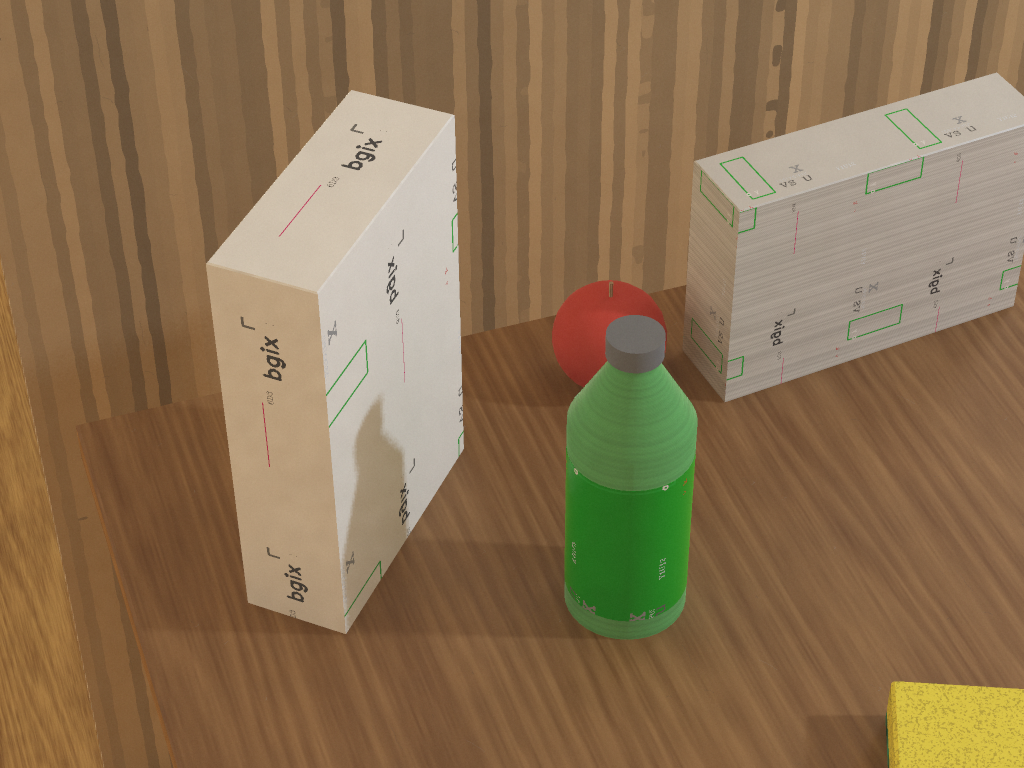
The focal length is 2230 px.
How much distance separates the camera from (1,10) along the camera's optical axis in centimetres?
148.6

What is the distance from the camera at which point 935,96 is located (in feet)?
4.423

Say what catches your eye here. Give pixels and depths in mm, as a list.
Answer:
- bottle (629, 488): 1144 mm

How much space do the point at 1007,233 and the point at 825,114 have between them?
432mm

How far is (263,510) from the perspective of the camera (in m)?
1.184

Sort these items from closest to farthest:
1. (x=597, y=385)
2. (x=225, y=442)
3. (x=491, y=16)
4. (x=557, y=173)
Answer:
(x=597, y=385)
(x=225, y=442)
(x=491, y=16)
(x=557, y=173)

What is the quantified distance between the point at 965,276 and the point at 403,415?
39.1 centimetres

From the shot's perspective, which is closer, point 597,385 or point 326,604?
point 597,385

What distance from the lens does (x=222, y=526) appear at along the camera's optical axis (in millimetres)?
1287

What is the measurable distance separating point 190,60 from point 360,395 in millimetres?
493

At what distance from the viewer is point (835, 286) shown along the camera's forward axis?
134.1 cm

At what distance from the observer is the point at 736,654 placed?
121.3cm

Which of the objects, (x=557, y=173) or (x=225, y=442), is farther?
(x=557, y=173)

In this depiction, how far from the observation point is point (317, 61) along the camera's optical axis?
5.235 ft

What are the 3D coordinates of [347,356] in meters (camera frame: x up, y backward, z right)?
(0.014, -1.119, -0.083)

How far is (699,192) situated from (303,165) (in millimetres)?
274

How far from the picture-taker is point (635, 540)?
116.9cm

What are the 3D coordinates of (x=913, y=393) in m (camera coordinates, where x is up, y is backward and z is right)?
(-0.006, -1.369, 0.246)
